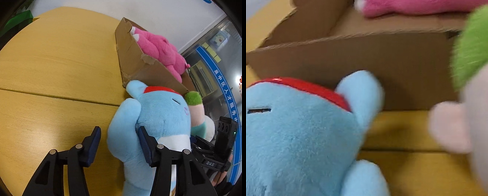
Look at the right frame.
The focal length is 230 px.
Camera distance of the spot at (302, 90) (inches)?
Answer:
The spot at (302, 90) sits about 5.4 in away.
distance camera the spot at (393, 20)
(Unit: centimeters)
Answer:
33.8 cm from the camera.
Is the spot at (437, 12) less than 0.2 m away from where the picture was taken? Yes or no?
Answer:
no
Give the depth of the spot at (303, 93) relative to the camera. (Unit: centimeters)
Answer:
The spot at (303, 93) sits about 13.4 cm away.
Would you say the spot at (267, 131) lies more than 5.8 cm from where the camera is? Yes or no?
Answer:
yes
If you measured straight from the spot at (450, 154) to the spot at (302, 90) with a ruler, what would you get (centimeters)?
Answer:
Best guess: 12.0 cm.
